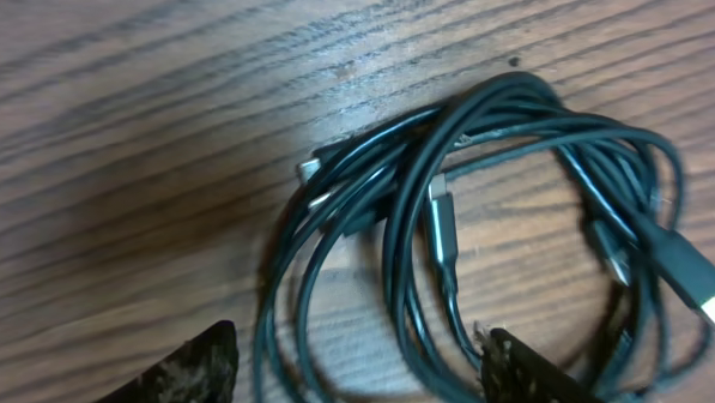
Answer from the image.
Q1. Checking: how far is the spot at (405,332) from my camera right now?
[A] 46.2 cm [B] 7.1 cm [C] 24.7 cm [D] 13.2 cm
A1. D

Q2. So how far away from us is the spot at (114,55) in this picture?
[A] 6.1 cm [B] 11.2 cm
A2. B

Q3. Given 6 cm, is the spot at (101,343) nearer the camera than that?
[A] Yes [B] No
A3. B

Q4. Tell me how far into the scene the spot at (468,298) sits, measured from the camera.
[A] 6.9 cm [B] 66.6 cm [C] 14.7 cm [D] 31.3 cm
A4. C

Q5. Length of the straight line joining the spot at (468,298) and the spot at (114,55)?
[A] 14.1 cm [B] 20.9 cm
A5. A

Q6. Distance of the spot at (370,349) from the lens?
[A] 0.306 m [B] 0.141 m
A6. B

